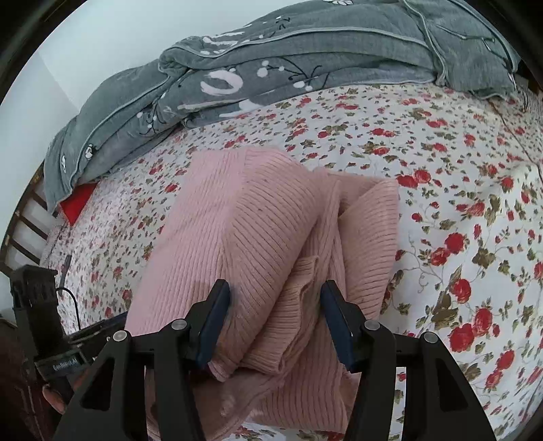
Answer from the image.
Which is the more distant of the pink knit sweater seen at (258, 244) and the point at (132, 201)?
The point at (132, 201)
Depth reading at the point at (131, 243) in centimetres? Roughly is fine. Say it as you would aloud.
Thirty centimetres
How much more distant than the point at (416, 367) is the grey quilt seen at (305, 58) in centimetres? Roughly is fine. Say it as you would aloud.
Twenty-five centimetres
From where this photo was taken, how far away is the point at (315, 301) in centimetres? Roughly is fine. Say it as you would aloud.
Eleven centimetres
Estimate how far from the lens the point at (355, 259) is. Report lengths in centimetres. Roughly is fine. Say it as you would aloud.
Thirteen centimetres
